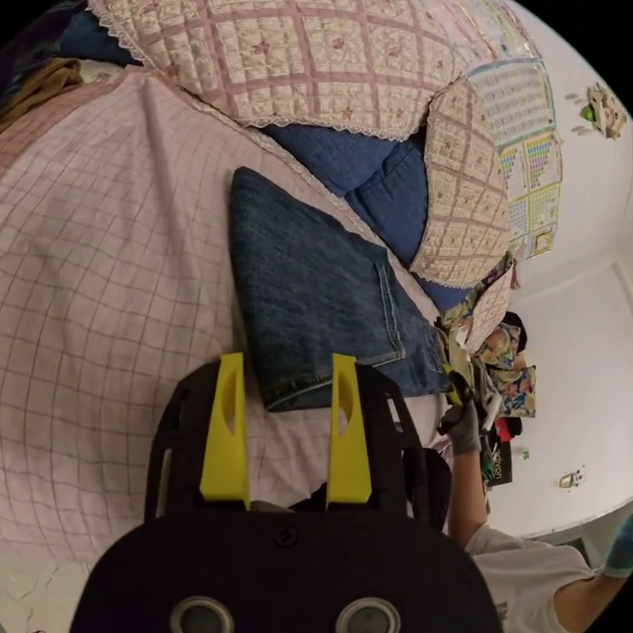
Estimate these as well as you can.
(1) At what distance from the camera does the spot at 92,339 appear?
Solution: 197 mm
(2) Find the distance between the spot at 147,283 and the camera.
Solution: 276 mm
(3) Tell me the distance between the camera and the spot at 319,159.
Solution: 970 mm
